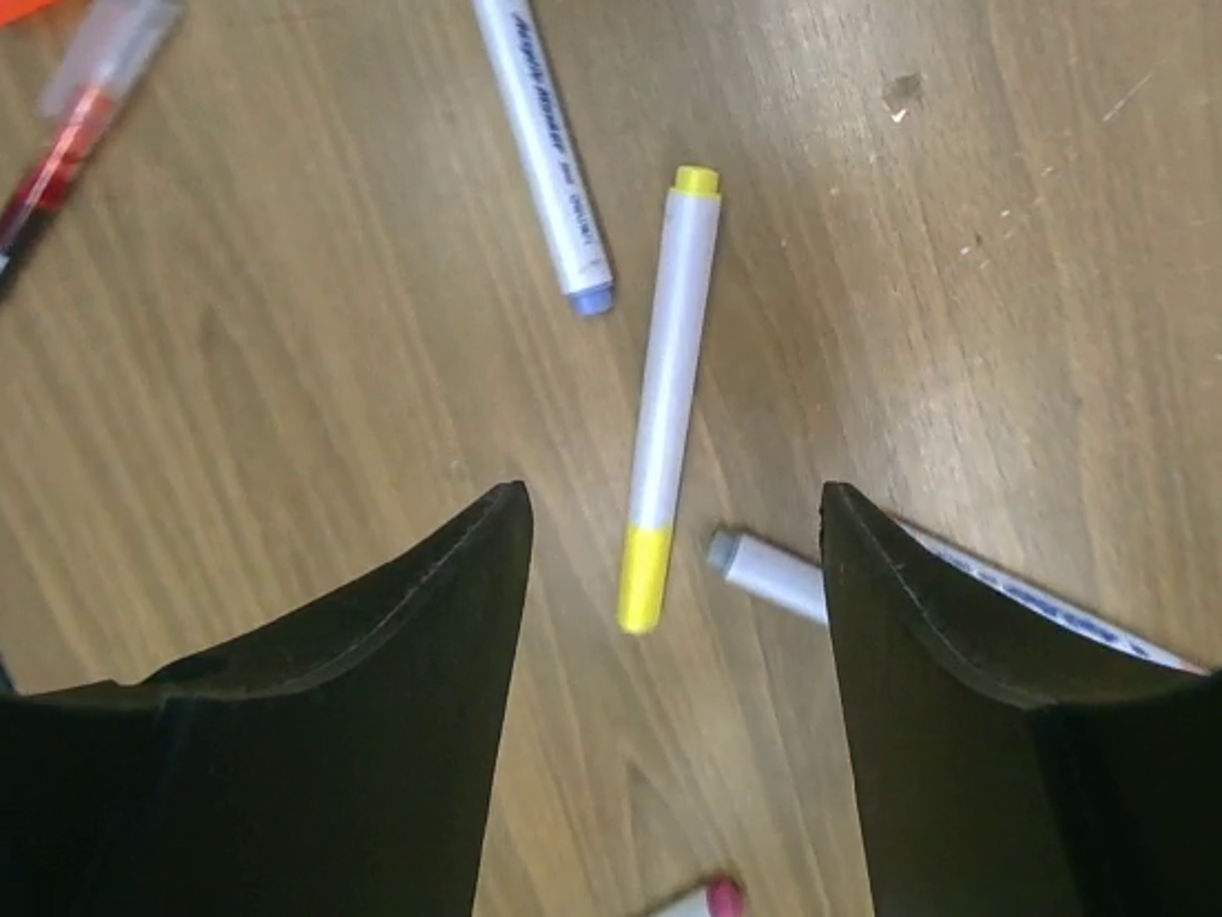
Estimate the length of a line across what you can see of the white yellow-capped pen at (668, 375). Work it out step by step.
Physical size ≈ 12.2 cm
Edge pixels: (631, 632), (699, 170)
Apparent size = √((699 − 631)² + (632 − 170)²) = 467 px
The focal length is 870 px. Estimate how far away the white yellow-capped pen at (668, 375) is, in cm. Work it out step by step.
Depth = focal length × physical size ÷ apparent size = 870 × 12.2 ÷ 467 = 22.7 cm
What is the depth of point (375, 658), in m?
0.08
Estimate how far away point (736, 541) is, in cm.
23.1
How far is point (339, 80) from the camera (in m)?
0.22
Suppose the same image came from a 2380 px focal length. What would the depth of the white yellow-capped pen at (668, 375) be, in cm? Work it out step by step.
Depth = focal length × physical size ÷ apparent size = 2380 × 12.2 ÷ 467 = 62.2 cm
